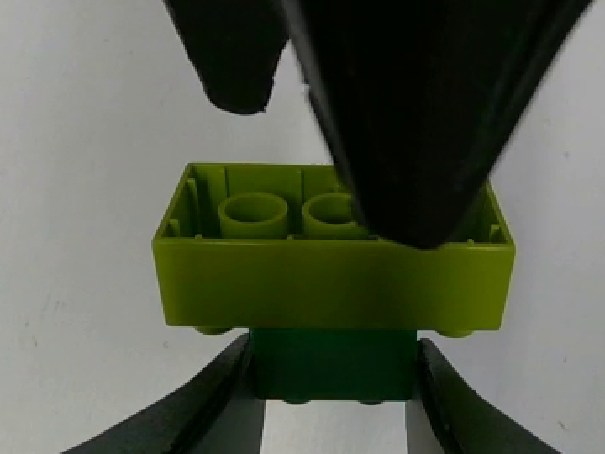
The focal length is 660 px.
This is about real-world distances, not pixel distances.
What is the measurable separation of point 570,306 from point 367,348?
247 mm

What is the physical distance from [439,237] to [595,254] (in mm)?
299

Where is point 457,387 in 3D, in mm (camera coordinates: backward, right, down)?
(-108, 26, 27)

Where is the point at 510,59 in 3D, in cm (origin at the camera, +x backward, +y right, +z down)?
(-7.1, 2.3, -1.8)

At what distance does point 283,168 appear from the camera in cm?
13.7

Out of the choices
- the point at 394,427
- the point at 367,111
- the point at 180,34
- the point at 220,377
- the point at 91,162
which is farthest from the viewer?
the point at 91,162

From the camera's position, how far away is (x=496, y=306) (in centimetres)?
11.8

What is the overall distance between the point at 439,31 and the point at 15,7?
1.185 ft

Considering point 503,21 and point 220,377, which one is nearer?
point 503,21

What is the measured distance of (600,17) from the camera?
1.201 ft

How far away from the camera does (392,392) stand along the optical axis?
131 millimetres

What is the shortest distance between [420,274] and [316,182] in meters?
0.033

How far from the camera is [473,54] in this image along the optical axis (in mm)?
70

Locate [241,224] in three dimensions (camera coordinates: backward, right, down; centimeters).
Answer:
(-12.1, -1.1, 0.0)

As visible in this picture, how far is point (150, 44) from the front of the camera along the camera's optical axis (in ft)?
1.208

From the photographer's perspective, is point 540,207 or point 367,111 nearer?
point 367,111

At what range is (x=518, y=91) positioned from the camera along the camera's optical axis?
0.073 m

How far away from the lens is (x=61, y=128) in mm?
361

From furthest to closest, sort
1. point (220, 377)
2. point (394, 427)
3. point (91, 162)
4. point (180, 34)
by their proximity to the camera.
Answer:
point (91, 162), point (394, 427), point (180, 34), point (220, 377)

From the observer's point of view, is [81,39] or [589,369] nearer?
[589,369]

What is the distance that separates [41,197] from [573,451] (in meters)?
0.307

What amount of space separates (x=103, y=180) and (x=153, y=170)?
2.6 cm

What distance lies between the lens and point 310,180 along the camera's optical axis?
137mm
